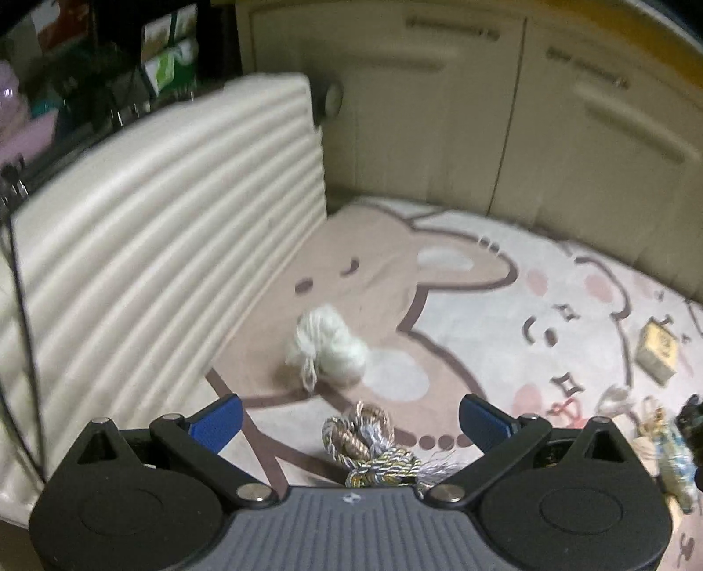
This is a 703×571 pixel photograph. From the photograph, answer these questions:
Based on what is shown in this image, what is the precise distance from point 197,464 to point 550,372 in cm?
28.2

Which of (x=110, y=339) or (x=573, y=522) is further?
(x=110, y=339)

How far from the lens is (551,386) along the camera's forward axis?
0.238 metres

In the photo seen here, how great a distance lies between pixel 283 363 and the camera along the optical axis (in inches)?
10.21

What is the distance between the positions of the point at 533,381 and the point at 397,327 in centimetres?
13.0

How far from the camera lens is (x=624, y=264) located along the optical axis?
0.340m

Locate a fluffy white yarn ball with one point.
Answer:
(327, 347)

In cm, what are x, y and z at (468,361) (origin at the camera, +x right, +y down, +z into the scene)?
(9.5, 5.1, 26.0)

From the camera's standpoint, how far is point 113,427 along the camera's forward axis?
6.9 cm

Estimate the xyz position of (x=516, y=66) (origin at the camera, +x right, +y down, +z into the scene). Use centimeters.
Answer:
(17.7, -25.9, 25.5)

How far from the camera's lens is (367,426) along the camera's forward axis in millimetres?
215

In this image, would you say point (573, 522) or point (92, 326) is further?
point (92, 326)

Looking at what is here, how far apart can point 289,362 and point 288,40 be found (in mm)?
406

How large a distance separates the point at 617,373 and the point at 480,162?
29.3cm

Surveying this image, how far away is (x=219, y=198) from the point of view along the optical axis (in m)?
0.254

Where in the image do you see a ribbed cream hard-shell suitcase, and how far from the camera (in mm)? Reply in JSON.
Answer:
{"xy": [167, 229], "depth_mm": 216}

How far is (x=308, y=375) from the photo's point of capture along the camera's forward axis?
249 millimetres

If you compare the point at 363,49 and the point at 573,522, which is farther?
the point at 363,49

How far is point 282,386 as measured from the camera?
24.6 centimetres

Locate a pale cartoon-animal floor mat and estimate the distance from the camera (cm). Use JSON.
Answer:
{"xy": [505, 316], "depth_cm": 29.3}
